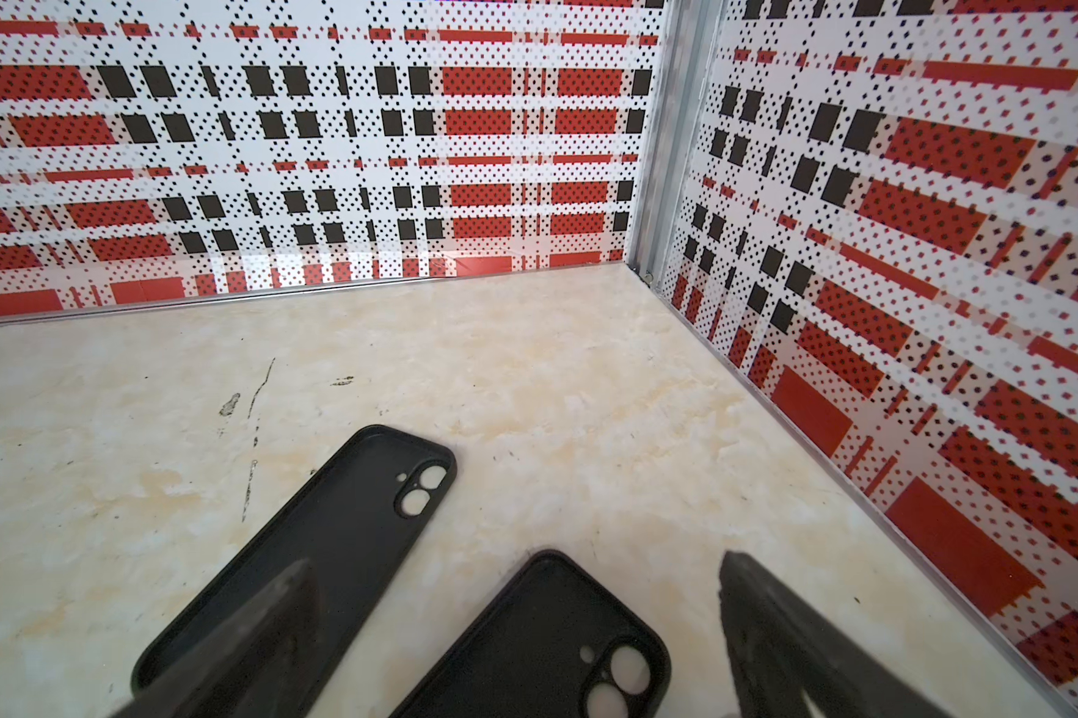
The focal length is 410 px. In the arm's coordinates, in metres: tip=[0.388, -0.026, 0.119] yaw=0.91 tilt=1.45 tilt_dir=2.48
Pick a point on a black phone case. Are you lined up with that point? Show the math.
Black phone case: at (514, 680)
Where the gripper would land, going straight down: below the image
Error right in the image: about -0.001 m
Error up in the image: about 0.021 m
Image right, in the arm's axes = (cos(yaw), sin(yaw)) = (cos(0.91), sin(0.91)) = (0.614, 0.790)
Image up, in the arm's axes = (-sin(yaw), cos(yaw)) = (-0.790, 0.614)
Move = error right * image right + error up * image up = -0.001 * (0.614, 0.790) + 0.021 * (-0.790, 0.614) = (-0.017, 0.012) m
Goal = tip + move = (0.388, -0.026) + (-0.017, 0.012) = (0.371, -0.014) m
Distance to move = sqrt((-0.017)^2 + 0.012^2) = 0.021 m
Lined up (within 0.02 m)? 0.021 >= 0.02, so no
